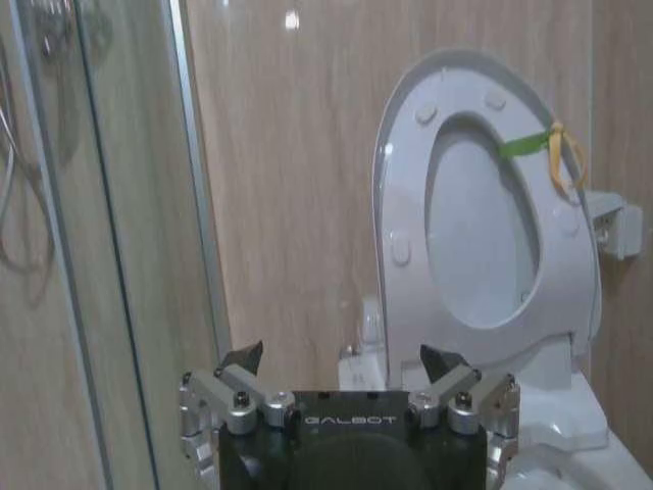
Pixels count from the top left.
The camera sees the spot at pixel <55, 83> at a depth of 49.5 cm.
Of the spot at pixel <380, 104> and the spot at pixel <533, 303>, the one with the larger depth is the spot at pixel <380, 104>.
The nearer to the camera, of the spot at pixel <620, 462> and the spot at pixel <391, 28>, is the spot at pixel <620, 462>.
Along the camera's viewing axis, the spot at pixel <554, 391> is 62.4 cm out.
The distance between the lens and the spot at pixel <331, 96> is 90.9 cm.
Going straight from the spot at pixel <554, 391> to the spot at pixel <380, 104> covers 64.5 cm.
